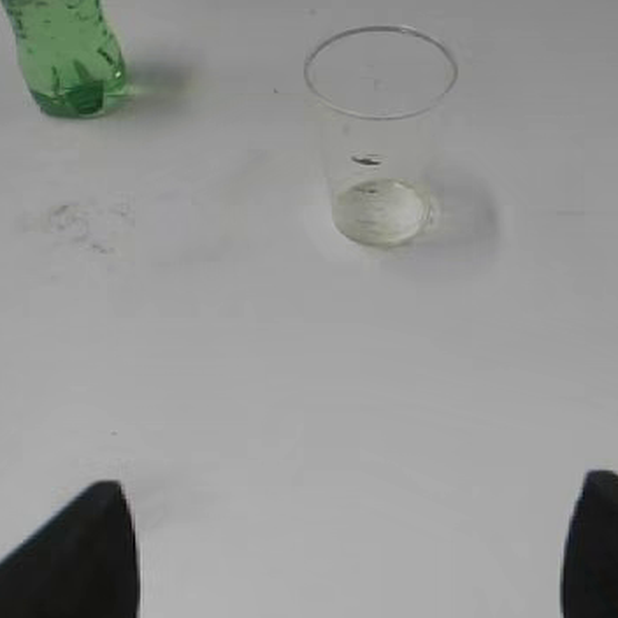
[request] How far is the cup near [381, 164] from my fingertips? (in m) A rough figure will do. Format: JSON
[reply] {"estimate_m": 0.32}
